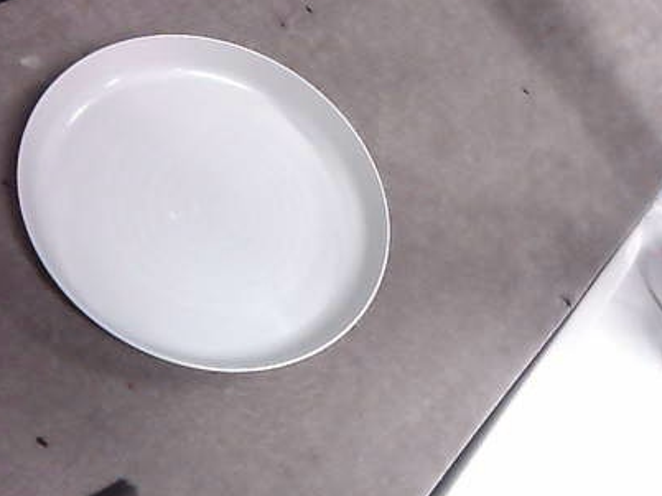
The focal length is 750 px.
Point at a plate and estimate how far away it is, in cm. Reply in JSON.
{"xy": [201, 196], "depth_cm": 39.3}
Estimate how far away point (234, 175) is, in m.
0.41
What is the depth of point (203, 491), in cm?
34.9
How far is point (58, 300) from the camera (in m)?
0.34
